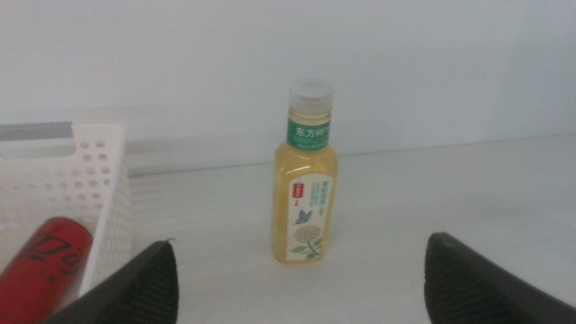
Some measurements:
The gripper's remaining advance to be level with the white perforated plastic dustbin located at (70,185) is 0.297 metres.
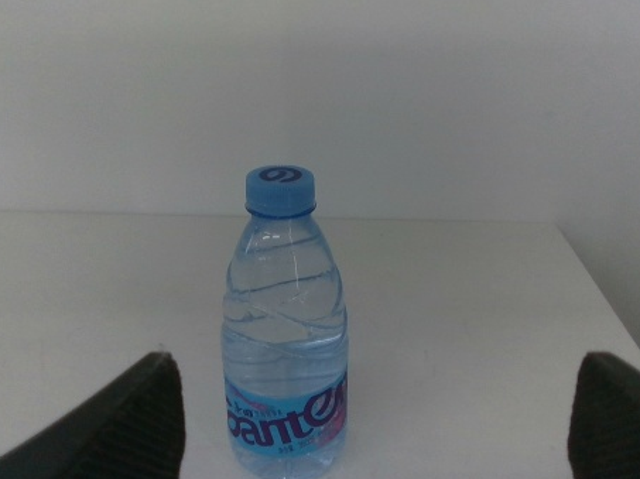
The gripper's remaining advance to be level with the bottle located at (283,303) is 0.177 metres.
